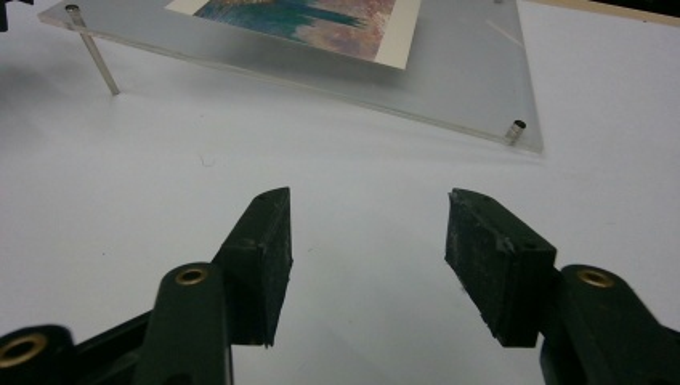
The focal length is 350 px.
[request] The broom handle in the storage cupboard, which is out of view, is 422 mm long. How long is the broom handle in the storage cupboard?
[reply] The broom handle is 422 mm long.
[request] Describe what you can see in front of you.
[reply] My two gripper fingers are open over a plain, pale surface. Beyond them is a clear sheet raised on short metal posts, with a colourful printed picture with a pale border lying on it.
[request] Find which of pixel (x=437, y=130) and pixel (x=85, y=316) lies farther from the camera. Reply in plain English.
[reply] Between pixel (x=437, y=130) and pixel (x=85, y=316), the one lying at greater depth is pixel (x=437, y=130).
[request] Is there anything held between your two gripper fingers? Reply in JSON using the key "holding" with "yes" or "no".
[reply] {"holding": "no"}
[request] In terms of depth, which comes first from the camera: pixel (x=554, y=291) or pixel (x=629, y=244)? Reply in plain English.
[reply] Of pixel (x=554, y=291) and pixel (x=629, y=244), nearest the camera position is pixel (x=554, y=291).
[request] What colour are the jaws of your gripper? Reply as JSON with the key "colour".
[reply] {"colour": "black"}
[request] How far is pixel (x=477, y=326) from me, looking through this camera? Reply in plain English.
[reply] The distance from the camera to pixel (x=477, y=326) comes out to 6.0 inches.
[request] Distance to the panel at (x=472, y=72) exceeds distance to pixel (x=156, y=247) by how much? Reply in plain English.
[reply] The panel at (x=472, y=72) is farther from the camera than pixel (x=156, y=247) by 3.9 inches.
